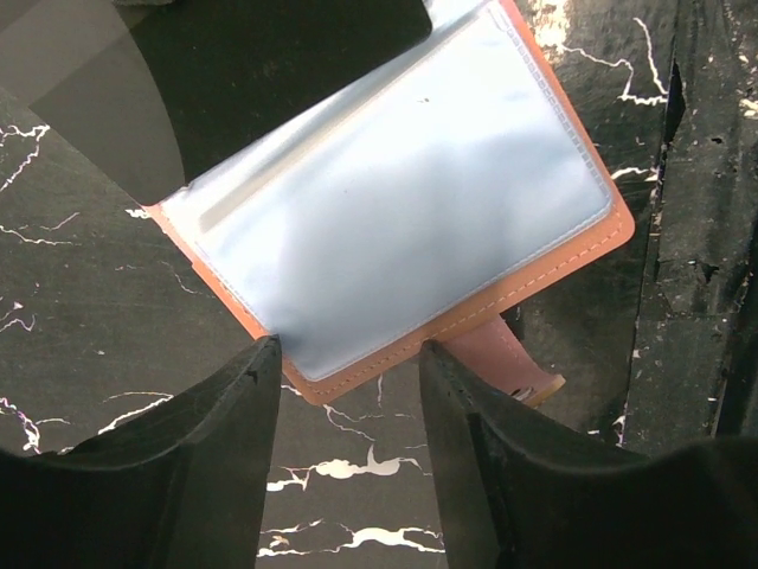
1. Suppose you trimmed away the right half of the picture. Would most of the dark card near (160, 83) remain?
yes
2. To blur out the dark card near (160, 83) for privacy, which half of the image can stay sharp, right or left?
right
